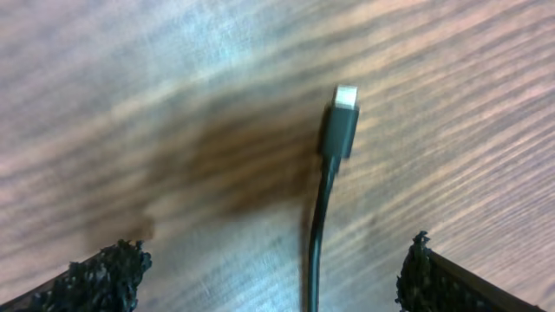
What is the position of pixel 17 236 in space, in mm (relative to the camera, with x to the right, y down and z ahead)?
(-95, 30, 103)

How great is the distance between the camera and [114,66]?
9.9cm

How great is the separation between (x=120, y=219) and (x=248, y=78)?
73 mm

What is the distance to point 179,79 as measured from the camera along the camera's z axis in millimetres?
103

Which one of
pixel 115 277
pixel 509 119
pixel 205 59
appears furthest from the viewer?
pixel 509 119

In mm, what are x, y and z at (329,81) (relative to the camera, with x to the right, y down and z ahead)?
(21, -29, 112)

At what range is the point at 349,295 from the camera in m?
0.129

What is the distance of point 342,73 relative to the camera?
112 mm

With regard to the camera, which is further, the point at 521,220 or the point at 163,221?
the point at 521,220

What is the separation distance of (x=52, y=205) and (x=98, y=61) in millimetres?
56

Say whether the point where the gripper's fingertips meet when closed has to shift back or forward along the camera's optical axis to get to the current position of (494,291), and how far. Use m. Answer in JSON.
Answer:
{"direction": "back", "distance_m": 0.033}

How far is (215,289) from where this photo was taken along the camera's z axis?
0.118 m

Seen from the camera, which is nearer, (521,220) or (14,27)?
(14,27)

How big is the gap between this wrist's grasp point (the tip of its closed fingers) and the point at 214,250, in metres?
0.033

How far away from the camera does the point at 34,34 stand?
0.093m

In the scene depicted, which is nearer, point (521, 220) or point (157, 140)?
point (157, 140)

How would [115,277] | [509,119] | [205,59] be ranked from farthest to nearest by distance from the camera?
[509,119]
[205,59]
[115,277]

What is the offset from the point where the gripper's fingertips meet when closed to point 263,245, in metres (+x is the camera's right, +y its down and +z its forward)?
(-0.005, 0.003, 0.024)

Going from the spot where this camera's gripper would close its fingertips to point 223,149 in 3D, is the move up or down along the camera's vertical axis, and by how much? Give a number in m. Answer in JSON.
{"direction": "up", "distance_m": 0.037}

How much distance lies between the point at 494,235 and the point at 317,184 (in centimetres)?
9.6

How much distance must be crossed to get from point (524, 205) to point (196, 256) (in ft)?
0.514

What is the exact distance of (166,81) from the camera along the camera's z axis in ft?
0.335

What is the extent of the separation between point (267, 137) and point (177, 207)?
0.147 feet

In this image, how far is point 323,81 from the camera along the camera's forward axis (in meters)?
0.111

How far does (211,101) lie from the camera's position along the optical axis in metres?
0.106

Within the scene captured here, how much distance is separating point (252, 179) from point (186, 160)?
0.088 ft

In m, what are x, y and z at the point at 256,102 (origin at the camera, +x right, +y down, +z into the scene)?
(-0.007, -0.020, 0.109)
